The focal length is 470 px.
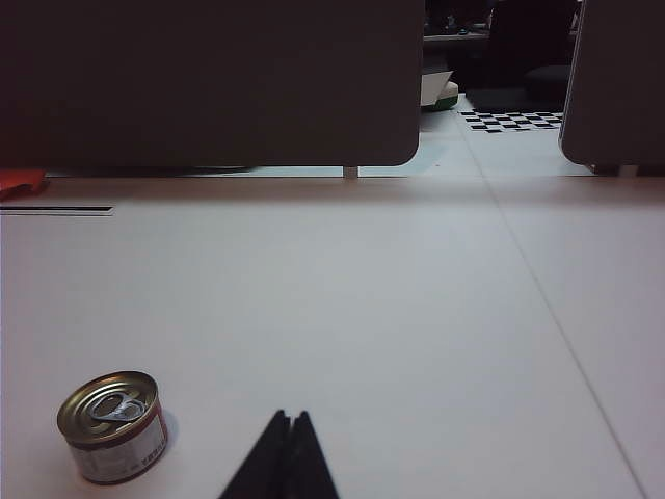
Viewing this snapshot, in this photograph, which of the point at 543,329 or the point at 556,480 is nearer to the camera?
the point at 556,480

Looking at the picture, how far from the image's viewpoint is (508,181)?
27.32 inches

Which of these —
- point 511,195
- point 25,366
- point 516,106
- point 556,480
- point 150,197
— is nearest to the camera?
point 556,480

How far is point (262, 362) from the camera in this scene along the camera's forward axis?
36.0cm

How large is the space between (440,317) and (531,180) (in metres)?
0.381

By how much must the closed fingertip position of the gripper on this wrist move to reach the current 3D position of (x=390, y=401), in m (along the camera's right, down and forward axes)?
(0.044, 0.067, 0.224)

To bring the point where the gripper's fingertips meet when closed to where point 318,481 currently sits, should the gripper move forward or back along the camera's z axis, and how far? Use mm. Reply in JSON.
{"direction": "back", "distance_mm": 18}

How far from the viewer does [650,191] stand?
25.06 inches

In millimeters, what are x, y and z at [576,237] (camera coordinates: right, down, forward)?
(263, -12, 525)

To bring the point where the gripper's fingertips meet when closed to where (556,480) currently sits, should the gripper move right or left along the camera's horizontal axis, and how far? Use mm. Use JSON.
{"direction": "right", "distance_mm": 130}

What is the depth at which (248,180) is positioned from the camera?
74.2cm

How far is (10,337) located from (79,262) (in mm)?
132

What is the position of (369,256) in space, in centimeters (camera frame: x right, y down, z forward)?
(3.3, 0.9, 50.5)

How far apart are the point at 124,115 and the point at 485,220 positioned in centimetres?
53.9

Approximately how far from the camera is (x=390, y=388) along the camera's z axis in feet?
1.086

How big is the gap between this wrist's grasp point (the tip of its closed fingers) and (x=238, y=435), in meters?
0.226

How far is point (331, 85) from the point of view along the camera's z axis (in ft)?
2.140

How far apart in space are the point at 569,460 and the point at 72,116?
2.499 feet

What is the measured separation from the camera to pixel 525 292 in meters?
0.433

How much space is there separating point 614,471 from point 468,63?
3532 mm

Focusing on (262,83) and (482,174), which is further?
(482,174)

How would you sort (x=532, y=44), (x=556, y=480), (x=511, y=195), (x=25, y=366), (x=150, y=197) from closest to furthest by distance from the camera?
(x=556, y=480)
(x=25, y=366)
(x=511, y=195)
(x=150, y=197)
(x=532, y=44)

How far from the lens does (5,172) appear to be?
29.69 inches

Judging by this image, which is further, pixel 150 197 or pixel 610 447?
pixel 150 197

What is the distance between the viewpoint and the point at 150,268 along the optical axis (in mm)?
496

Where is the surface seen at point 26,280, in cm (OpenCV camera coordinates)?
(-31.9, 3.3, 48.6)

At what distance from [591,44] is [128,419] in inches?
25.76
